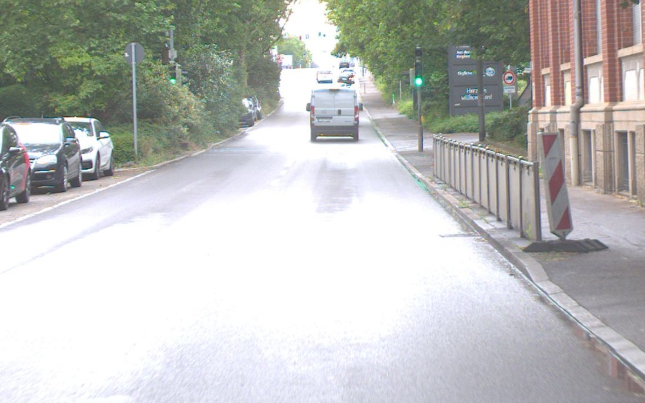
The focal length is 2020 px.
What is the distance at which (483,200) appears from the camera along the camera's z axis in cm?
3258

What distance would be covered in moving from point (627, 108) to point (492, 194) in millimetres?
2564

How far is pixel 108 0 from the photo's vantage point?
179 feet

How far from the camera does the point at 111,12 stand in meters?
54.8

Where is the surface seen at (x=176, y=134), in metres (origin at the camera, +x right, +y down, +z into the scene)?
(-4.18, -1.91, 57.90)

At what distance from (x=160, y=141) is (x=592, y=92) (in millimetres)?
18914

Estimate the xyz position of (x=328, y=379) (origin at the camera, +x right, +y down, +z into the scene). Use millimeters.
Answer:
(36, 1056, 12089)

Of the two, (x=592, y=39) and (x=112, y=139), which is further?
(x=112, y=139)

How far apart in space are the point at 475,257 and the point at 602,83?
1475 centimetres

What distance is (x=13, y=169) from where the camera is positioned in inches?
1325

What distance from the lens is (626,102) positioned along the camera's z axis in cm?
3211

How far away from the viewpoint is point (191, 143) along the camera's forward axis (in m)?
64.3

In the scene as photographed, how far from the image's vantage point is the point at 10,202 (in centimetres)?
3383

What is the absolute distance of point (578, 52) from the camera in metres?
40.0

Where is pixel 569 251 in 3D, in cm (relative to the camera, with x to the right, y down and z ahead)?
(257, 52, 2096)

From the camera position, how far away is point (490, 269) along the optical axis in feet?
66.8

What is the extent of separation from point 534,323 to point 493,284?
3.57m

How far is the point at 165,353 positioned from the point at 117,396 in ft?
6.75

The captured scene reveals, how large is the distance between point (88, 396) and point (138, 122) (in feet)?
155
